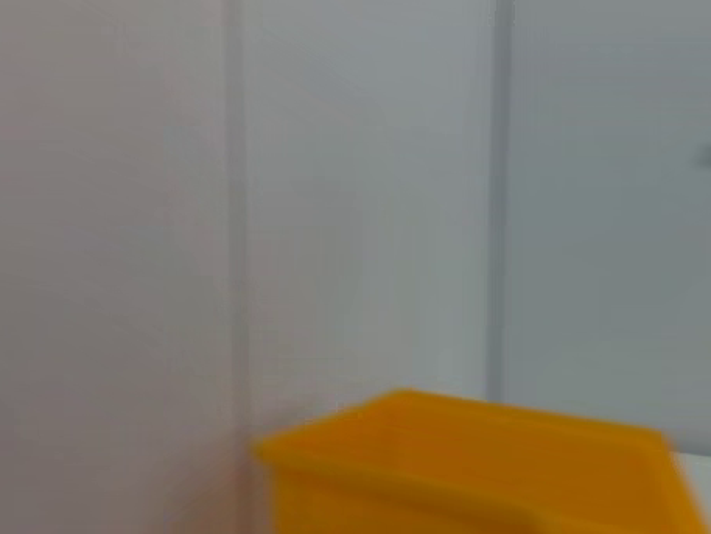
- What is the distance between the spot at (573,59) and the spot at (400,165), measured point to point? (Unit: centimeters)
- 24.3 cm
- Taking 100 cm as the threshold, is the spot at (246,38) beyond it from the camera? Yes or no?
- no
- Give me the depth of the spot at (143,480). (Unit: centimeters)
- 55.5 cm
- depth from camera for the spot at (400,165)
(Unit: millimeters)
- 799 mm
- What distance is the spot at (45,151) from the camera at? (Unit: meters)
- 0.480 m
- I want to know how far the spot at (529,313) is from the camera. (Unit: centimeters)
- 98.1 cm
